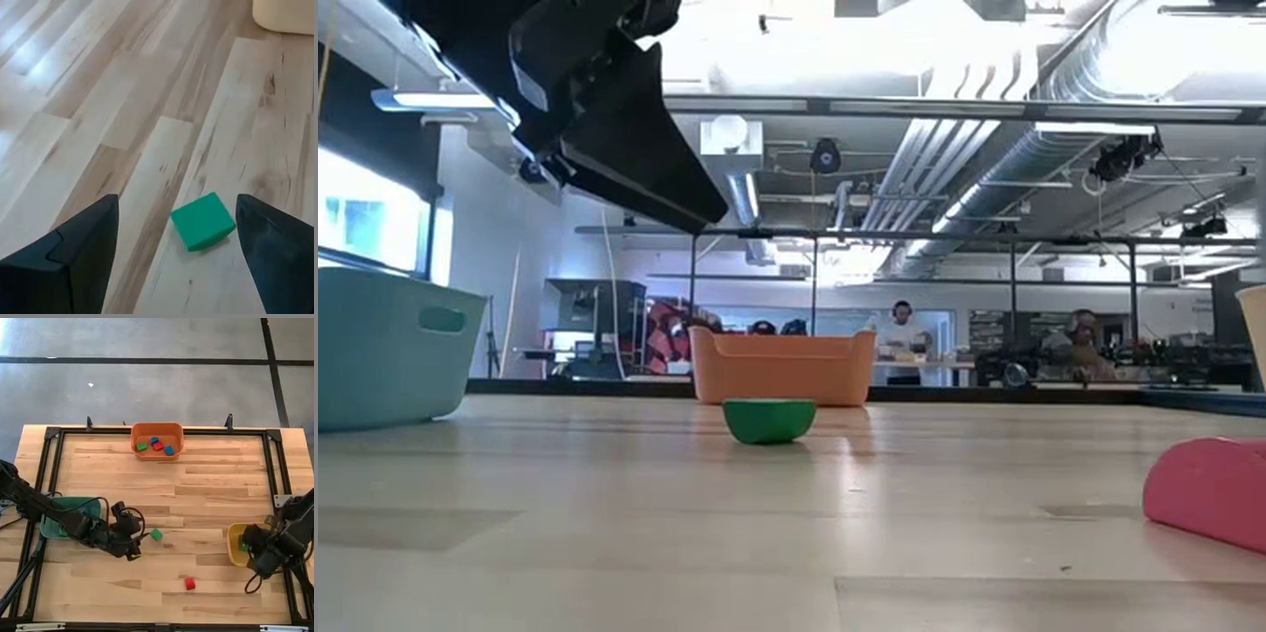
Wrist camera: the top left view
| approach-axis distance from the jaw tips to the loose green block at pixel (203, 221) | 7.6 cm |
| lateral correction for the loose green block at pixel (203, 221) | right |
